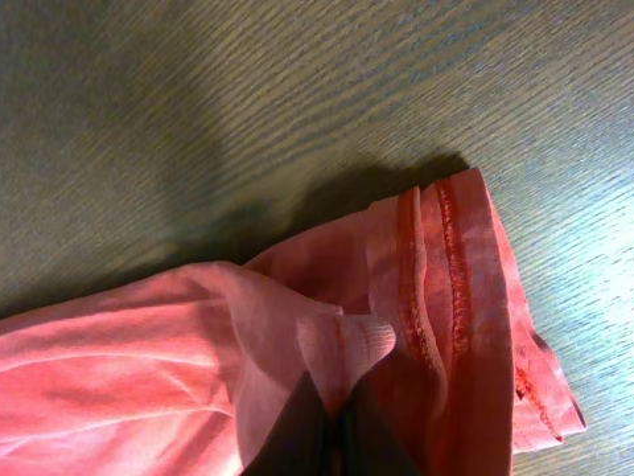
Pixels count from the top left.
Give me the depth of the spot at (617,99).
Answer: roughly 15.8 cm
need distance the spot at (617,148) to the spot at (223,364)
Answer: roughly 19.9 cm
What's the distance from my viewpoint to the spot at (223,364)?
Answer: roughly 21.6 cm
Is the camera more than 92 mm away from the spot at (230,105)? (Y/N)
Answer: Y
